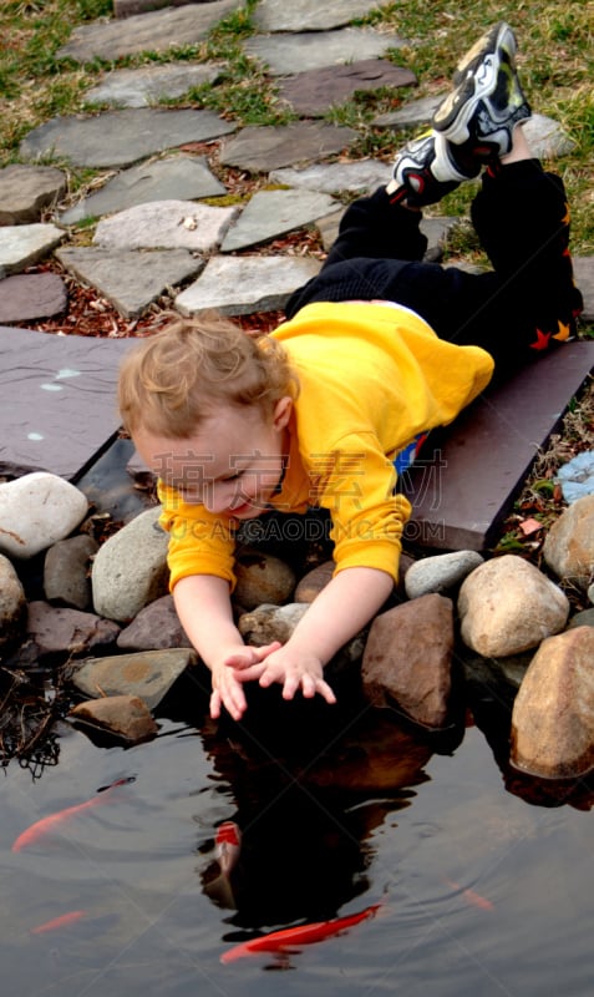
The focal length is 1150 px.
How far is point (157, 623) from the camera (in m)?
2.865
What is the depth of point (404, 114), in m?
5.066
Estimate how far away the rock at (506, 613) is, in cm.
258.4
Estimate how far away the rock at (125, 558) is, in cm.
296.5
